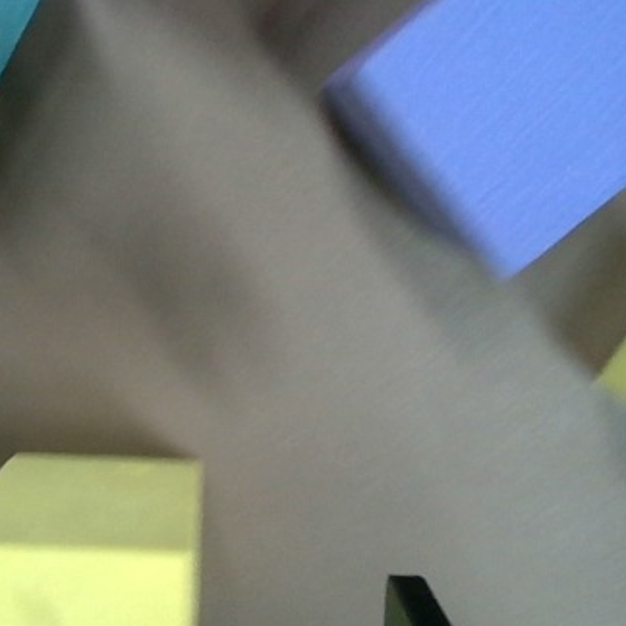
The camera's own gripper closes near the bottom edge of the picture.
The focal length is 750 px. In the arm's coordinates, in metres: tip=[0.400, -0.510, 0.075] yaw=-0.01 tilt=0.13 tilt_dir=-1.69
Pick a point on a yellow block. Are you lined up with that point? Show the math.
Yellow block: at (72, 563)
Where the gripper would land: (176, 531)
Offset right in the picture: about -0.026 m
Offset up in the picture: about -0.002 m
Picture right, in the arm's axes = (cos(yaw), sin(yaw)) = (cos(-0.01), sin(-0.01)) = (1.000, -0.010)
Picture up, in the arm's axes = (-sin(yaw), cos(yaw)) = (0.010, 1.000)
Move = offset right * picture right + offset up * picture up = -0.026 * (1.000, -0.010) + (-0.002) * (0.010, 1.000) = (-0.026, -0.002) m
Goal = tip + move = (0.400, -0.510) + (-0.026, -0.002) = (0.374, -0.512) m
Length of the move = sqrt((-0.026)^2 + (-0.002)^2) = 0.026 m
Lined up (within 0.02 m)? 0.026 >= 0.02, so no
